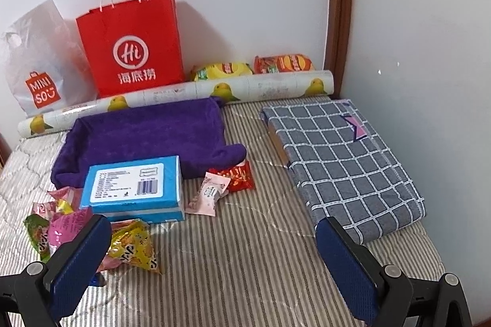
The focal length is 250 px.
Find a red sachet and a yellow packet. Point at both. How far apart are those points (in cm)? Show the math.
Red sachet: at (236, 177), depth ≈ 39.1 cm
Yellow packet: at (133, 246), depth ≈ 26.7 cm
Offset in the image plane ≈ 15.1 cm
Depth offset = 39.1 - 26.7 = 12.4 cm
Straight-line distance = √(offset in the image plane² + depth offset²) = √(15.1² + 12.4²) = 19.5 cm
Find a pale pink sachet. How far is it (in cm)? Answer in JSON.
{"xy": [209, 193], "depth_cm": 37.0}
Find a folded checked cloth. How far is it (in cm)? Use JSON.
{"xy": [340, 163], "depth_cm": 39.1}
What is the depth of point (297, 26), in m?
0.640
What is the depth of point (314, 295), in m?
0.257
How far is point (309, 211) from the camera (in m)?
0.342
